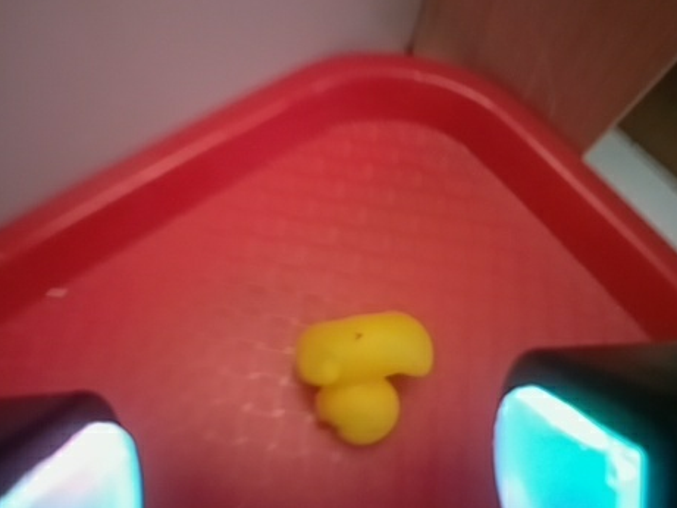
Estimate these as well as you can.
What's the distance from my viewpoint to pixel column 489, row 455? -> 129 mm
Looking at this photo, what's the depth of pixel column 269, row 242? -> 146 mm
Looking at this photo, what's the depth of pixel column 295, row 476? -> 122 mm
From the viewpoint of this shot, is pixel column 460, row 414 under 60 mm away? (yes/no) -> No
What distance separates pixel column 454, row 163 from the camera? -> 164 mm
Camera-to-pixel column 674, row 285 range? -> 136 mm
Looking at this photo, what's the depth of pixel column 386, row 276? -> 146 mm
